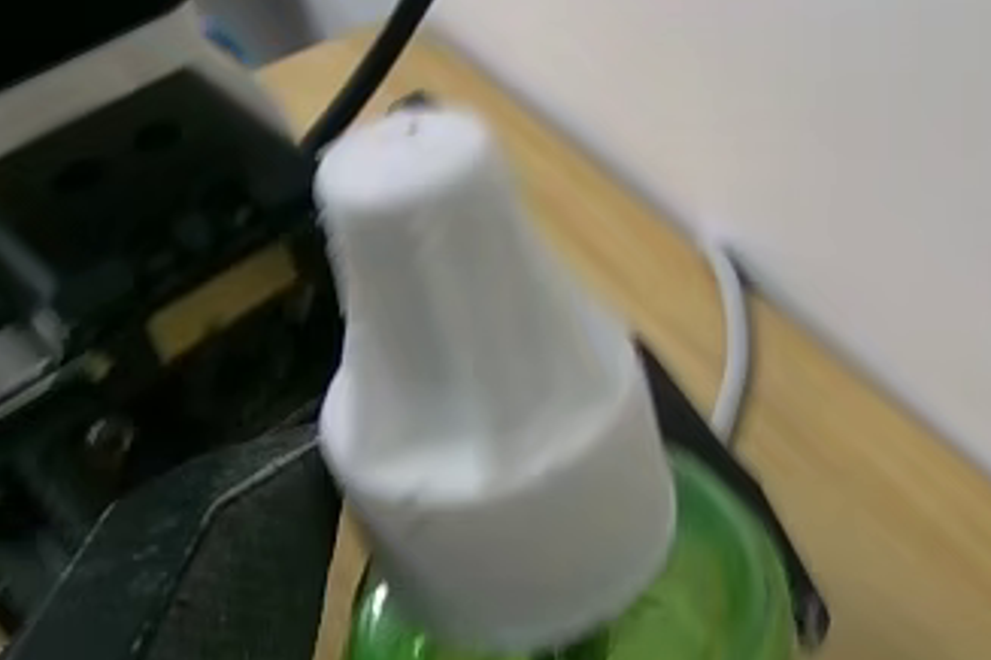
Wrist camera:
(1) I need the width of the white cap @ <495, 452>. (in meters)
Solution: 0.024 meters.
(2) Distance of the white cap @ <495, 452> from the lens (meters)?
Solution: 0.089 meters.
